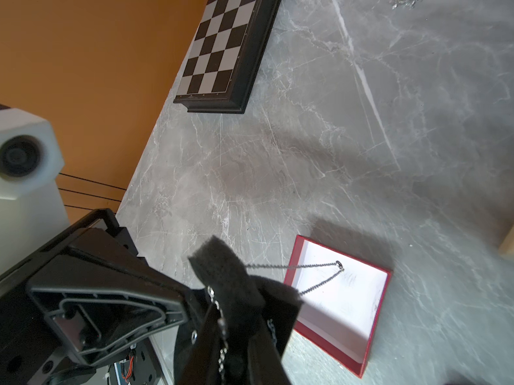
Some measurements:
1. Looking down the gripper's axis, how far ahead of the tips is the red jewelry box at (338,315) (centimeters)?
7.9 cm
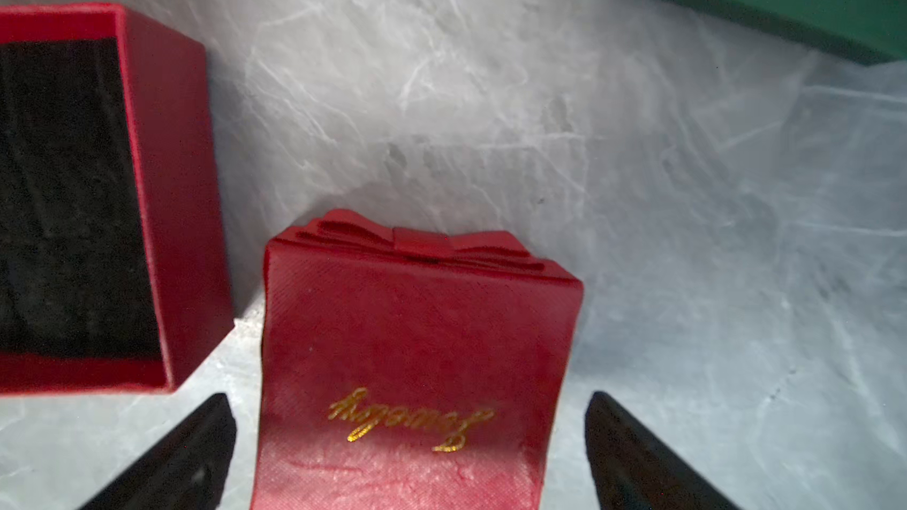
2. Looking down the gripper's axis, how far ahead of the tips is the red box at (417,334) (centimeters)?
0.9 cm
